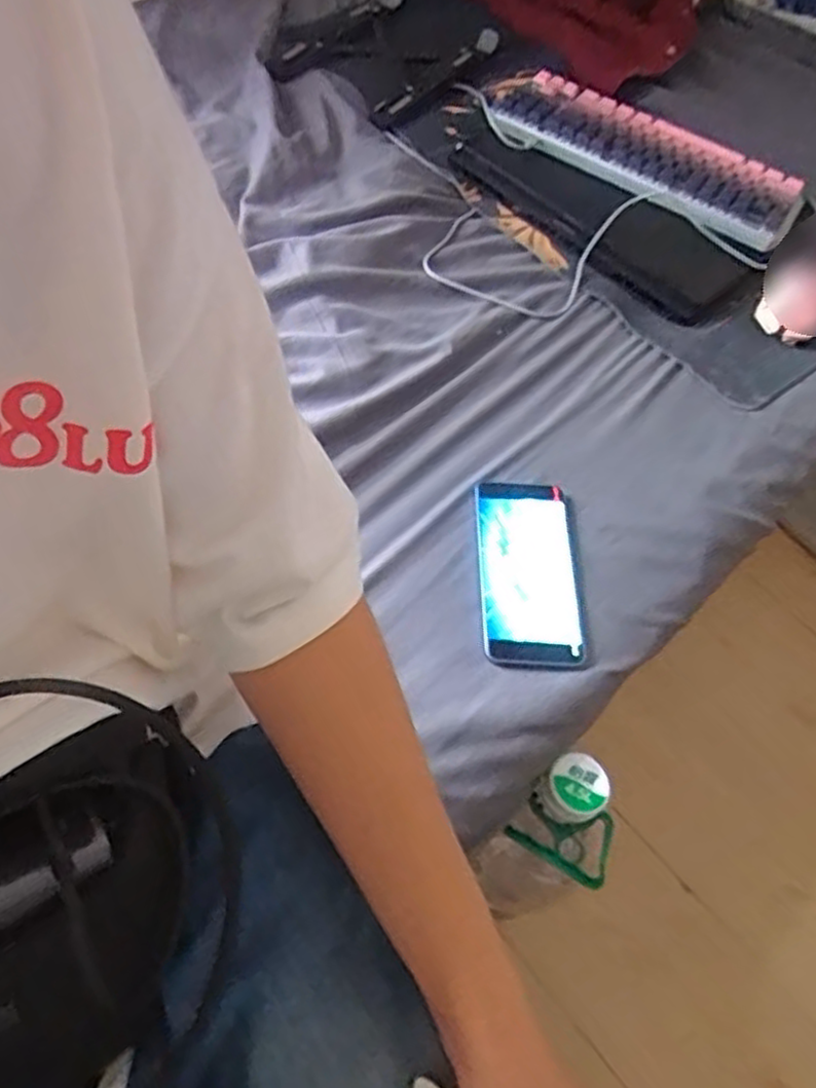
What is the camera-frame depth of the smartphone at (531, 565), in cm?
61.5
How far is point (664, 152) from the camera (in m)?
0.855
